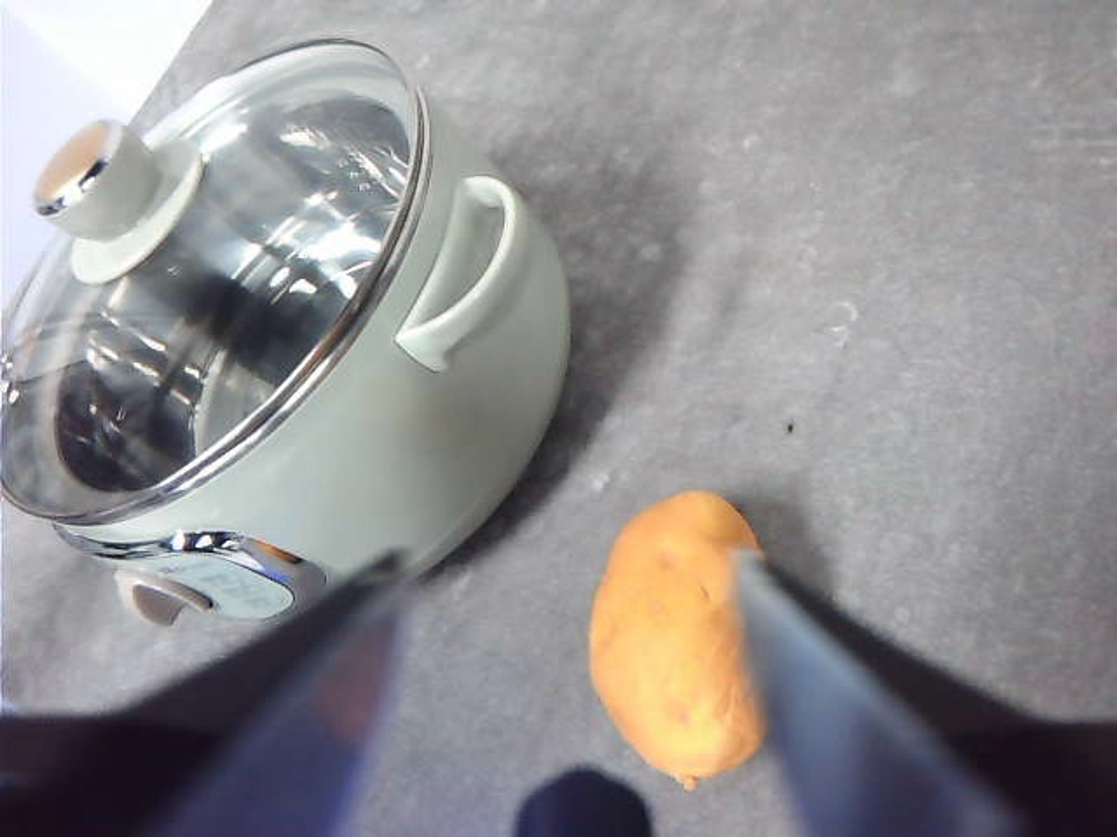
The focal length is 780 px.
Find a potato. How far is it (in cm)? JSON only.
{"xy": [669, 672], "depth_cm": 24.7}
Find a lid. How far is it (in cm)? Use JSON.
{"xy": [219, 265], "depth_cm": 42.5}
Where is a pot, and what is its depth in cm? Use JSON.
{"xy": [288, 330], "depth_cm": 44.0}
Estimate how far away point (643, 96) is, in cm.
46.3
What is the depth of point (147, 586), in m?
0.312
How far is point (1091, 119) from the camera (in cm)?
32.4
